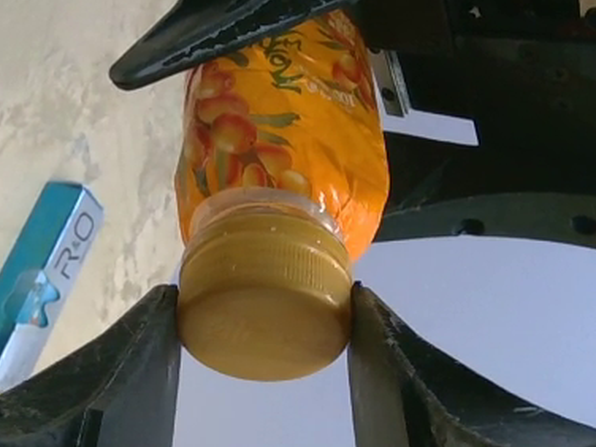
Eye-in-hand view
1. distance the cap at (265, 281) and point (546, 412)
Answer in centimetres. Leave out the unit.
6.2
2. Which object, the cap at (265, 281) or point (444, 34), has more distance to the camera?
point (444, 34)
3. Point (419, 194) is how far from the camera, in centimetres? Leave out the unit.
19.4
